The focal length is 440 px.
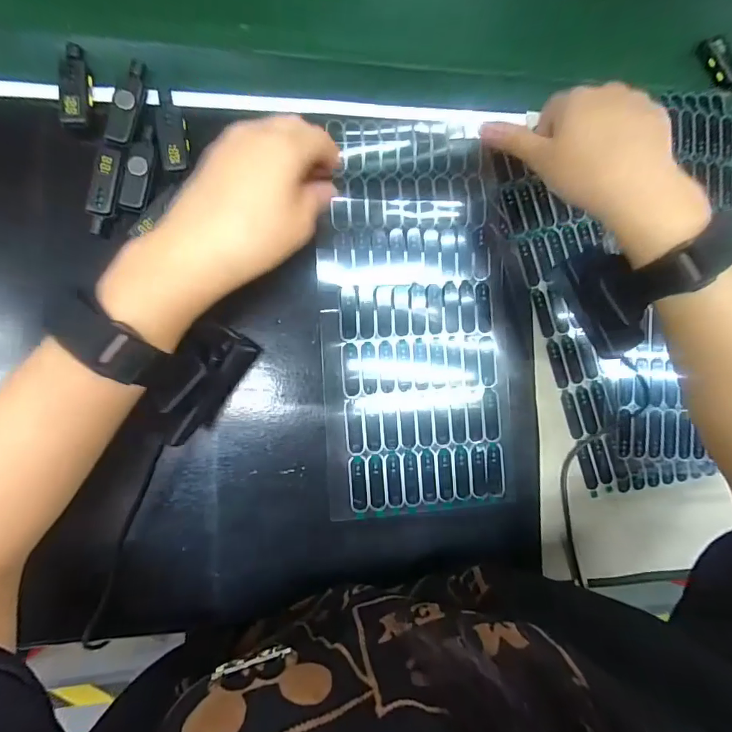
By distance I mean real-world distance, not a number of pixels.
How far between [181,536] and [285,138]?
258 mm

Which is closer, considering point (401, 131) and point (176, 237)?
point (176, 237)

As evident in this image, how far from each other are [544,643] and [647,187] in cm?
23.8

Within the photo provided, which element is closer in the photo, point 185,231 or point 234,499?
point 185,231

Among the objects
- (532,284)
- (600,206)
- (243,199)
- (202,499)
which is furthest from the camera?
(532,284)

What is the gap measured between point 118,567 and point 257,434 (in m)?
0.120

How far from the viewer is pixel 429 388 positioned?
13.00 inches

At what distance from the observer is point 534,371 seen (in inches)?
13.51

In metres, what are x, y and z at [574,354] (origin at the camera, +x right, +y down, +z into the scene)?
(0.164, -0.009, 0.345)

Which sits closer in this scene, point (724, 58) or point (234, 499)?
point (234, 499)

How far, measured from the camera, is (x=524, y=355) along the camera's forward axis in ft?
1.125

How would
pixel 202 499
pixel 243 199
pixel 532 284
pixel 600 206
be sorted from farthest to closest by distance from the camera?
pixel 532 284 → pixel 202 499 → pixel 600 206 → pixel 243 199

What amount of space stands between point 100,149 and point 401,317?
229 millimetres

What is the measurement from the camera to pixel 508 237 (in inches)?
13.50

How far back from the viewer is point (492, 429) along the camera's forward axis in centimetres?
33.8

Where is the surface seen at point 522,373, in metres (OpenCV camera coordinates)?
(0.122, 0.006, 0.342)

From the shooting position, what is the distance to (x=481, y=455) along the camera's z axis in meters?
0.335

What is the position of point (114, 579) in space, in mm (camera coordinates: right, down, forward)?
(-162, 137, 283)

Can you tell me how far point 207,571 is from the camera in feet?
0.991

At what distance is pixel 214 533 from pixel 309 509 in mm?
67

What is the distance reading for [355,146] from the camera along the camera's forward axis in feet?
1.057

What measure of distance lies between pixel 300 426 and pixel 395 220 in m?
0.167

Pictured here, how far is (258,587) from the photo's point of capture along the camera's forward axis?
0.304m
